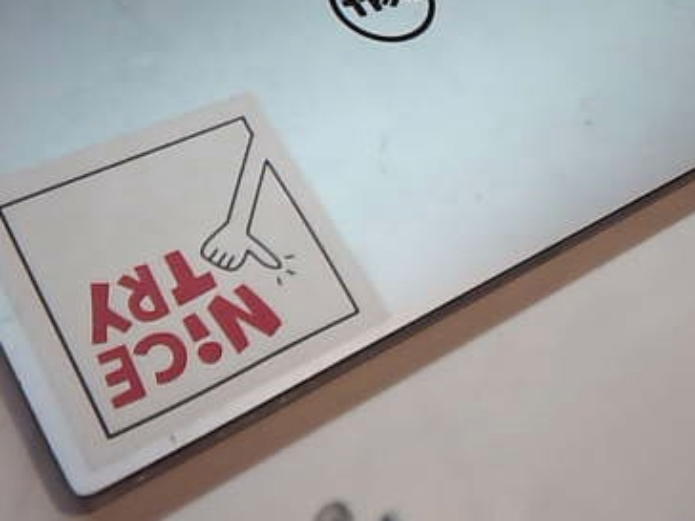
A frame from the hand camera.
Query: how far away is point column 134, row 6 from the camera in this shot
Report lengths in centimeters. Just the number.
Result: 29.8
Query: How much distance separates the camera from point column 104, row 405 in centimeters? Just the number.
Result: 24.2
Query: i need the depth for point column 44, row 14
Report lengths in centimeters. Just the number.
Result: 29.2
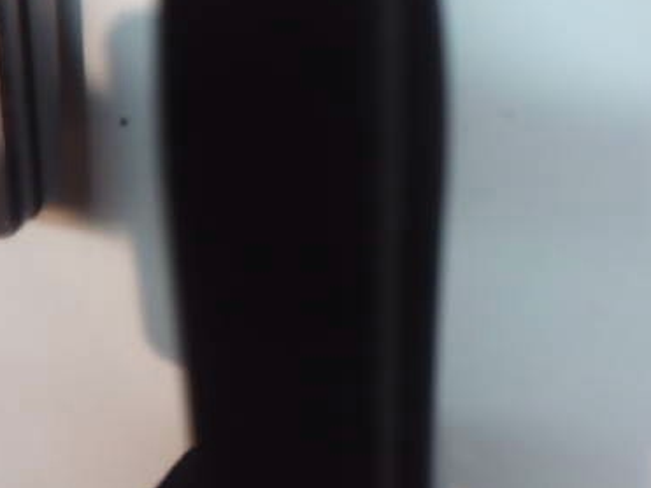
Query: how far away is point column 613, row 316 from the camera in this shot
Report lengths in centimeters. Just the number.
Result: 12.4
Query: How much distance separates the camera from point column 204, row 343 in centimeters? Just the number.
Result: 13.2
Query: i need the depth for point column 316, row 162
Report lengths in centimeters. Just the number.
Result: 11.2
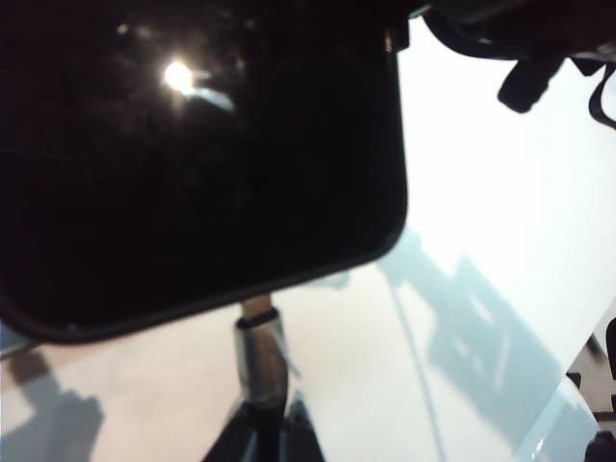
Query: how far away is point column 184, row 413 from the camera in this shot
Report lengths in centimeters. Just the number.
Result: 19.2
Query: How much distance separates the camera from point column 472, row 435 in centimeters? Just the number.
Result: 29.2
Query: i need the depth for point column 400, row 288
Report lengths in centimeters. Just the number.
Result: 30.3
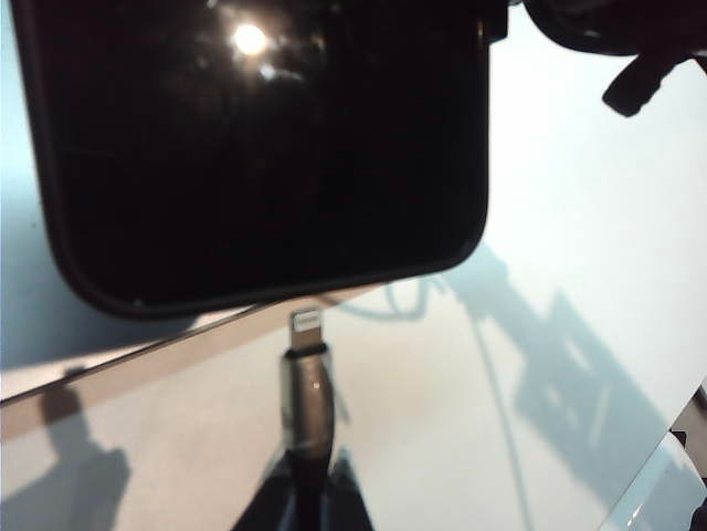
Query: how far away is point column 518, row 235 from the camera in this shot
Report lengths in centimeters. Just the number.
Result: 35.4
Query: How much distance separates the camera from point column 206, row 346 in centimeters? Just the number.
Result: 20.2
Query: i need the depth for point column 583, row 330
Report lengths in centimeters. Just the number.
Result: 36.1
